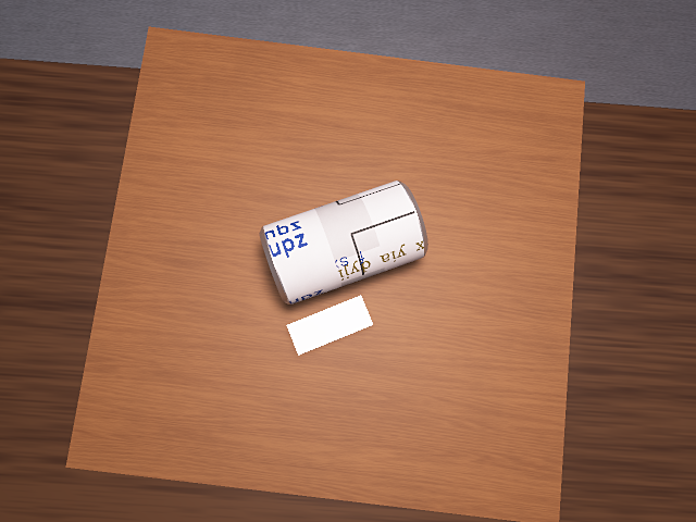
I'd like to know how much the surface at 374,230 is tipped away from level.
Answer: 8 deg
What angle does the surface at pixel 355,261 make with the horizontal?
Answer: 41 deg
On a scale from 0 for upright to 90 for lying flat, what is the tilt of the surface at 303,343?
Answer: 90 deg
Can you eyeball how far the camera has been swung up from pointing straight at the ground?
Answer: 9 deg
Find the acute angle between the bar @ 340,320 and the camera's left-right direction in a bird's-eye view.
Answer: 22 deg
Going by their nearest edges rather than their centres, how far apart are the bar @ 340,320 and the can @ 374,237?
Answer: 18 millimeters
